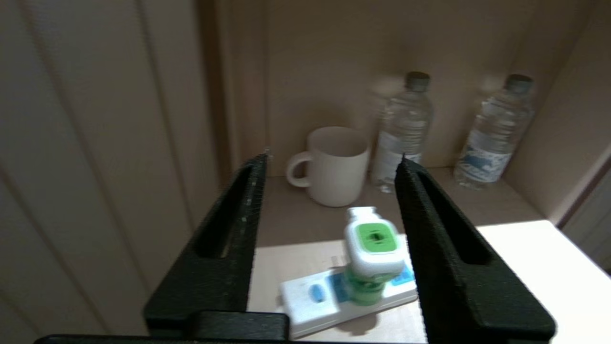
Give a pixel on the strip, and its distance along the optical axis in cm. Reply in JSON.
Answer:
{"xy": [310, 310], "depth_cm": 31.8}

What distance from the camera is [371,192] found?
0.507 metres

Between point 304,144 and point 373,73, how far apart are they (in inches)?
5.87

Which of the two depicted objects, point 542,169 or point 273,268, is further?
point 542,169

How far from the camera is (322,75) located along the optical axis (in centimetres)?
44.2

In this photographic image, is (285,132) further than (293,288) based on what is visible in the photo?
Yes

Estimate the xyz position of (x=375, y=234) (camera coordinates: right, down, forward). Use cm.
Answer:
(6.5, 5.3, 29.3)

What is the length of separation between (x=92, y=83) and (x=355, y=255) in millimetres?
366

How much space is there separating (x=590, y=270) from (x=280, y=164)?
44.8 cm

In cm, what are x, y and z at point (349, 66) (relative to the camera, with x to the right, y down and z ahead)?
(6.1, -15.9, 44.2)

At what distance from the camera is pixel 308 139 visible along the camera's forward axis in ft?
1.476

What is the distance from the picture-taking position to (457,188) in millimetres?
530

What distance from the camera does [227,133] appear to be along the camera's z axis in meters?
0.304

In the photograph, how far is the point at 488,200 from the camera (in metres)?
0.507

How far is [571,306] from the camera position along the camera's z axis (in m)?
0.357

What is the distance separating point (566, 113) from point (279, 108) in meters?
0.417

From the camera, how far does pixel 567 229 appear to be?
46.2 cm
